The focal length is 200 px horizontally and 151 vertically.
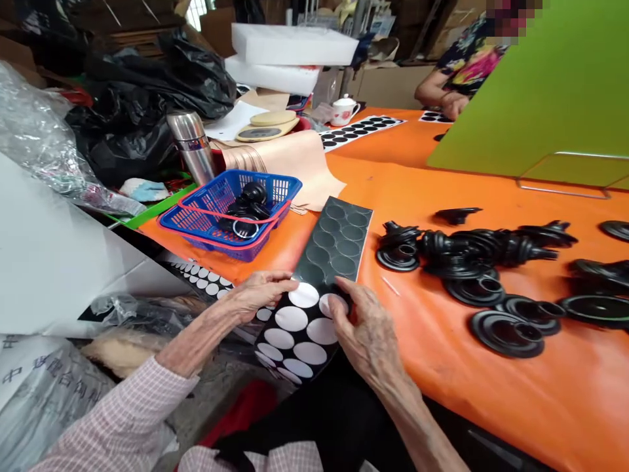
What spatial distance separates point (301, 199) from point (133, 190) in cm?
36.7

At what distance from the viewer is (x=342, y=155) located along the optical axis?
658 millimetres

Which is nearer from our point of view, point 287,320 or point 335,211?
point 287,320

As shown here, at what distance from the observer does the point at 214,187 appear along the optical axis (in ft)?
1.237

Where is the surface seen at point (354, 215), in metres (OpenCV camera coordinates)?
(0.071, -0.053, 0.426)

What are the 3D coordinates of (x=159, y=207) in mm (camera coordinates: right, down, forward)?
(-330, -81, 375)

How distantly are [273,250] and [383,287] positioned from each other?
0.628 feet

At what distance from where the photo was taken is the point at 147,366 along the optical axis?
6.87 inches

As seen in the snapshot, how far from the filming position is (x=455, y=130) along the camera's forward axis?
1.616ft

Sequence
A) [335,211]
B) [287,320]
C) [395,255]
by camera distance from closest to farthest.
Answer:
1. [287,320]
2. [395,255]
3. [335,211]

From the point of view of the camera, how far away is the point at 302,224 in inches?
16.84

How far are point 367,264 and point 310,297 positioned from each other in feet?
0.430

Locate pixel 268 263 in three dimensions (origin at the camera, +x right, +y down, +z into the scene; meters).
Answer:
(-0.081, 0.062, 0.348)

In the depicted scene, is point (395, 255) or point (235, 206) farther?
point (235, 206)

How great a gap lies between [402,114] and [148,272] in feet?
3.952

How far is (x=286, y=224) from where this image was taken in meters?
0.417

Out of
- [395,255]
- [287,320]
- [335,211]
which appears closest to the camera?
[287,320]

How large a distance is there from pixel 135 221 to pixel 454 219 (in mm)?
635

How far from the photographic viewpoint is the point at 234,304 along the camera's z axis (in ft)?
0.697

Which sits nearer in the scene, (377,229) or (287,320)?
(287,320)

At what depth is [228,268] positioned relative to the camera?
32.9 centimetres

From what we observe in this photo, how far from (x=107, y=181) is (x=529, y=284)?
31.43 inches

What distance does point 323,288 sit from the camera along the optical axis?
316 mm
